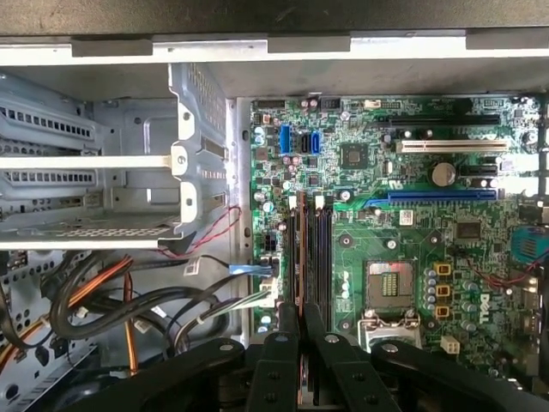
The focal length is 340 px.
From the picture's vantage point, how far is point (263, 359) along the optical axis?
0.10m

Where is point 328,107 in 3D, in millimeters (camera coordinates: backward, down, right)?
(-279, -84, 44)

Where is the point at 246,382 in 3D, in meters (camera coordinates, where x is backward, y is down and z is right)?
(-0.103, 0.053, -0.009)

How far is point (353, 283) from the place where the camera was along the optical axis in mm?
294

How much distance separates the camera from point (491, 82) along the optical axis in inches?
9.97

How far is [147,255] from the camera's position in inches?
11.91

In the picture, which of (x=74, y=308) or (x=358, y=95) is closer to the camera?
(x=74, y=308)

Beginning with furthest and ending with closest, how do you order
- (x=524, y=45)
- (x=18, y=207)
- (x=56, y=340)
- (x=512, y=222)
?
1. (x=512, y=222)
2. (x=56, y=340)
3. (x=18, y=207)
4. (x=524, y=45)

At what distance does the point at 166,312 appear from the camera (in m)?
0.31

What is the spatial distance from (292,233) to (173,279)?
0.12m

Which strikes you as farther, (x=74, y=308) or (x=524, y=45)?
(x=74, y=308)

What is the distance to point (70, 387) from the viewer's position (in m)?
0.25

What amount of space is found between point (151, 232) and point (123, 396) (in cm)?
11.8

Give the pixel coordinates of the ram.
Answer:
(299, 284)

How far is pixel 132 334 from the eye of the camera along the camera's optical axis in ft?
0.82

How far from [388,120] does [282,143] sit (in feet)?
0.29

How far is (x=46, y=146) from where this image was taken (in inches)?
8.98

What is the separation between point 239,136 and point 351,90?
0.10 m

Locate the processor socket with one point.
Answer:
(390, 287)
